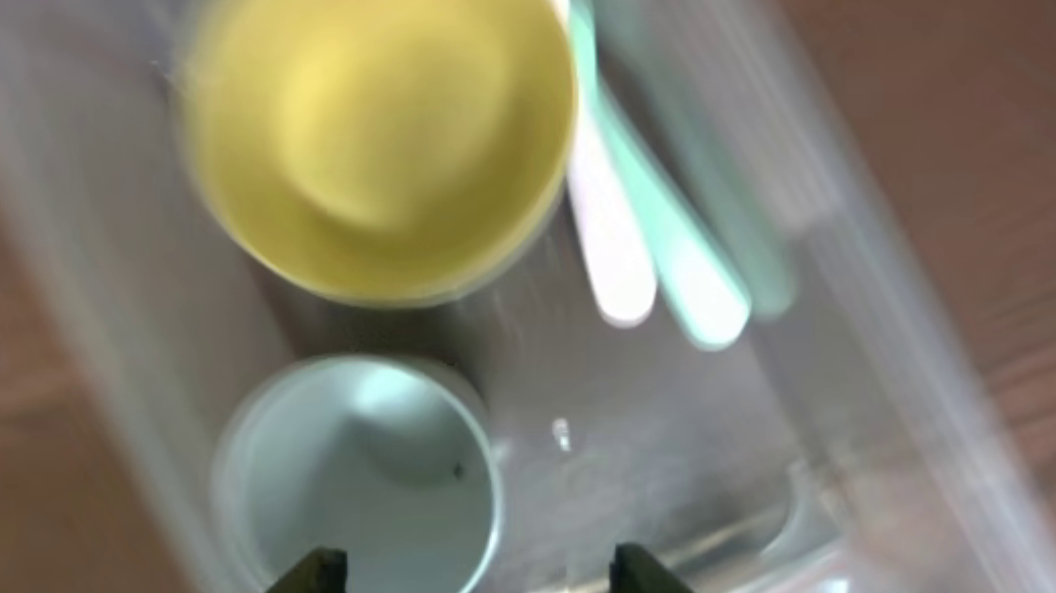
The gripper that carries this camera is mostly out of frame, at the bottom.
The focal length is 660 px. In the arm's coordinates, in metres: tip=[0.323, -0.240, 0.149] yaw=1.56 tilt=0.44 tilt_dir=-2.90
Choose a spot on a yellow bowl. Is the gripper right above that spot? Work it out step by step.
Yellow bowl: pixel (378, 90)
Spot straight below the gripper: (507, 420)
Gap right in the picture ≈ -0.047 m
Gap up in the picture ≈ 0.122 m
Picture right, in the arm's axes = (cos(yaw), sin(yaw)) = (cos(1.56), sin(1.56)) = (0.011, 1.000)
Picture up, in the arm's axes = (-sin(yaw), cos(yaw)) = (-1.000, 0.011)
Move = gap right · picture right + gap up · picture up = -0.047 · (0.011, 1.000) + 0.122 · (-1.000, 0.011) = (-0.123, -0.046) m
Target = tip + move = (0.323, -0.240) + (-0.123, -0.046) = (0.200, -0.286) m
Distance to move = √((-0.123)² + (-0.046)²) = 0.131 m
Lined up (within 0.02 m)? 0.131 ≥ 0.02, so no
